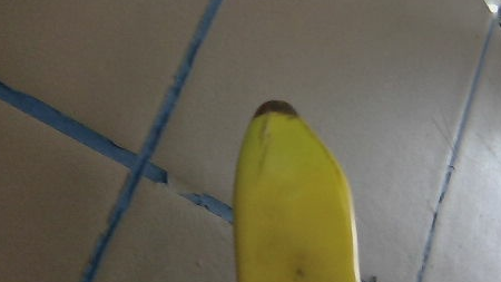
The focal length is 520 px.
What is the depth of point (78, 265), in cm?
32.0
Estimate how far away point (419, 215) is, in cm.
59.4
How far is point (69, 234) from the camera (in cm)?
31.6
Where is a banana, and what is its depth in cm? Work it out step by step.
Location: (295, 229)
Opposite edges: (233, 227), (353, 219)
Size in the image = √((353 − 233)² + (227 − 219)²) = 120 px
True size ≈ 3.3 cm
Depth = focal length × true size / size in the image = 520 × 3.3 / 120 = 14.3 cm
